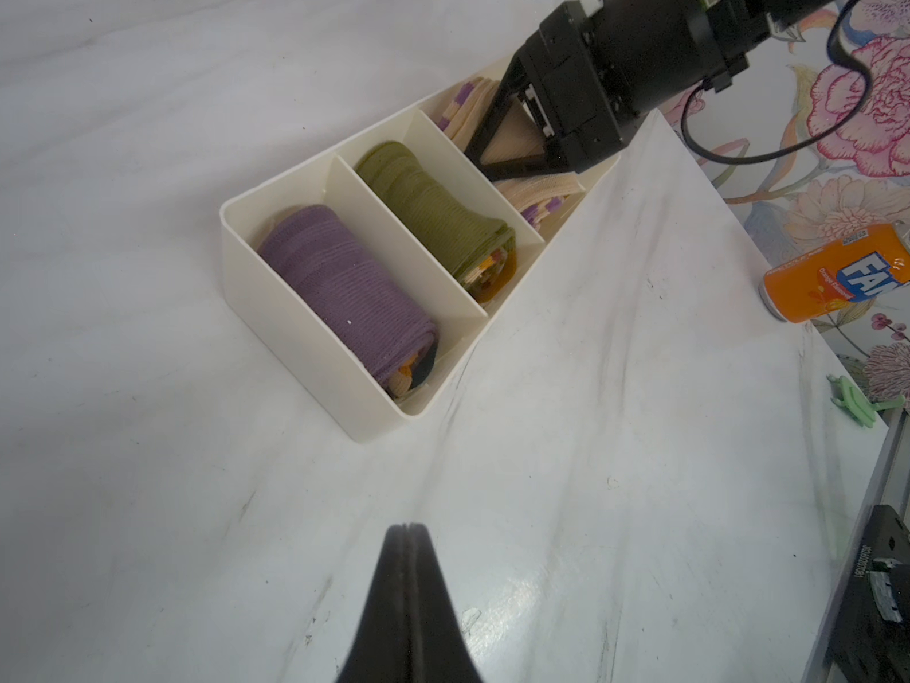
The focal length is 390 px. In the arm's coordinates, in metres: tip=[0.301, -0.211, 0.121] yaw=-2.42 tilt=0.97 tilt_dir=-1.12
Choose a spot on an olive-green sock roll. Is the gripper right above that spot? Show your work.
Olive-green sock roll: pixel (429, 209)
Where the gripper would land: (317, 543)
Gap right in the picture ≈ 0.037 m
Gap up in the picture ≈ 0.160 m
Picture right, in the arm's axes = (cos(yaw), sin(yaw)) = (cos(-2.42), sin(-2.42)) = (-0.751, -0.661)
Picture up, in the arm's axes = (-sin(yaw), cos(yaw)) = (0.661, -0.751)
Move = gap right * picture right + gap up * picture up = 0.037 * (-0.751, -0.661) + 0.160 * (0.661, -0.751) = (0.078, -0.145) m
Target = tip + move = (0.301, -0.211) + (0.078, -0.145) = (0.379, -0.356) m
Length of the move = sqrt(0.078^2 + (-0.145)^2) = 0.165 m
Lined up (within 0.02 m)? 0.165 >= 0.02, so no
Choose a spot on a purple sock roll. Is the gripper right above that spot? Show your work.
Purple sock roll: pixel (345, 286)
Where the gripper would land: (317, 543)
Gap right in the picture ≈ -0.007 m, after correcting for the viewing angle (in raw pixels, the point is right of the landing spot)
Gap up in the picture ≈ 0.102 m
Picture right, in the arm's axes = (cos(yaw), sin(yaw)) = (cos(-2.42), sin(-2.42)) = (-0.751, -0.661)
Picture up, in the arm's axes = (-sin(yaw), cos(yaw)) = (0.661, -0.751)
Move = gap right * picture right + gap up * picture up = -0.007 * (-0.751, -0.661) + 0.102 * (0.661, -0.751) = (0.073, -0.072) m
Target = tip + move = (0.301, -0.211) + (0.073, -0.072) = (0.374, -0.283) m
Length of the move = sqrt(0.073^2 + (-0.072)^2) = 0.103 m
Lined up (within 0.02 m)? 0.103 >= 0.02, so no
